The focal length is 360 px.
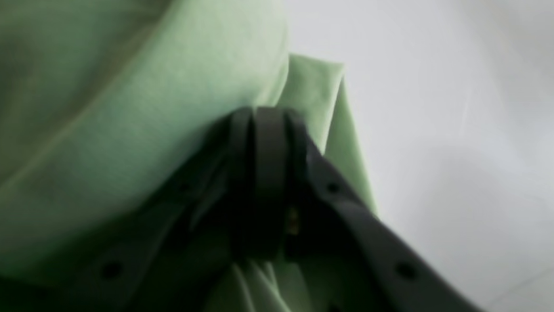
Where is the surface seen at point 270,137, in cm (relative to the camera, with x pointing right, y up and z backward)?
(-0.2, 0.5, -9.7)

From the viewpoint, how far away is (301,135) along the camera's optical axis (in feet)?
0.325

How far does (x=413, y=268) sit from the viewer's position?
6.5cm

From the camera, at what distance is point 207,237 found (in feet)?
0.278

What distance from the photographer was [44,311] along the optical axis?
0.172 ft

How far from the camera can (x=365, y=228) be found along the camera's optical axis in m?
0.072

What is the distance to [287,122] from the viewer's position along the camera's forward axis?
0.102m

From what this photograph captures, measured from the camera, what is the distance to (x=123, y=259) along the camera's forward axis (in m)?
0.063

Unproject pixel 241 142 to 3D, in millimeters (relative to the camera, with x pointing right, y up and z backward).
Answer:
(-10, 4, -97)

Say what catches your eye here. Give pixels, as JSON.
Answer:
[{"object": "t-shirt", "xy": [54, 110]}]

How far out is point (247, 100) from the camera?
11.8cm
